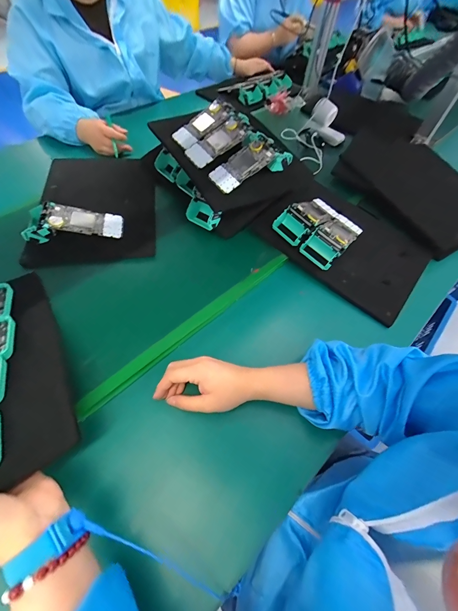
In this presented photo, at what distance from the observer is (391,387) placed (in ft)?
1.147

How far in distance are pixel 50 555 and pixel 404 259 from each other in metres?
0.740

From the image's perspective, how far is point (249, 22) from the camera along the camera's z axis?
1101 millimetres

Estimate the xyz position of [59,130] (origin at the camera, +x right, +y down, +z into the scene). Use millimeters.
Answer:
(-466, -481, 725)

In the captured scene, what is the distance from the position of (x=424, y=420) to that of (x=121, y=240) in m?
0.580

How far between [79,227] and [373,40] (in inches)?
49.57

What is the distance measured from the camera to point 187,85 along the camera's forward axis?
110.4cm

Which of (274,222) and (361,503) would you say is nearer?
(361,503)

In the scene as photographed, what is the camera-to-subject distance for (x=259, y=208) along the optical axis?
55.0 cm

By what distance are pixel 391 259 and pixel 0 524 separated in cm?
74.1

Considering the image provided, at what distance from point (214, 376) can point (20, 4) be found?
3.391 ft

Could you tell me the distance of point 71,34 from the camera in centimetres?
73.4

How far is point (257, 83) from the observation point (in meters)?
0.902

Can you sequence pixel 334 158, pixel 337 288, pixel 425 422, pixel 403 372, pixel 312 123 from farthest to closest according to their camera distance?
pixel 312 123 → pixel 334 158 → pixel 337 288 → pixel 403 372 → pixel 425 422

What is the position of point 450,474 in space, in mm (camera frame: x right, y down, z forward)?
(201, 153, 239)

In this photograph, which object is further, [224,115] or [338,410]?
[224,115]

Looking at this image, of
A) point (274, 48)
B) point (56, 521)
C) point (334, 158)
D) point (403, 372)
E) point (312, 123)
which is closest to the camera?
point (56, 521)

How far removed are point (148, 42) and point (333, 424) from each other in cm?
120.4

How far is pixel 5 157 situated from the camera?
0.809m

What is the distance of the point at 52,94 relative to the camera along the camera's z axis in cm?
73.3

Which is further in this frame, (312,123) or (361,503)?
(312,123)

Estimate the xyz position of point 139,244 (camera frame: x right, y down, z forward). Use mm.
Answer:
(-189, -129, 556)

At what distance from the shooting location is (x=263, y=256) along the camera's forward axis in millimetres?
571
